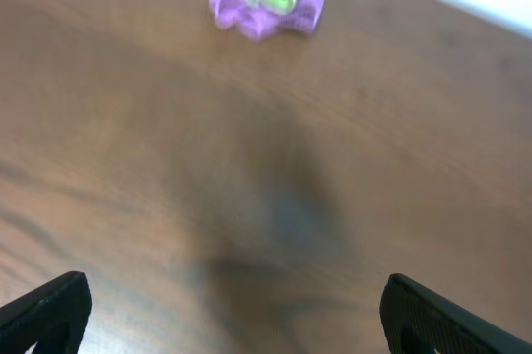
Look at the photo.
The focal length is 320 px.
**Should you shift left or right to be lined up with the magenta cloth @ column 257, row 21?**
Right.

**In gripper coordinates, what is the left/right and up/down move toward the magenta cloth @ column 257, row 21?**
Right by 3.1 centimetres; up by 7.3 centimetres.

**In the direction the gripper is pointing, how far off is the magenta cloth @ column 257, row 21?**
38.1 centimetres.

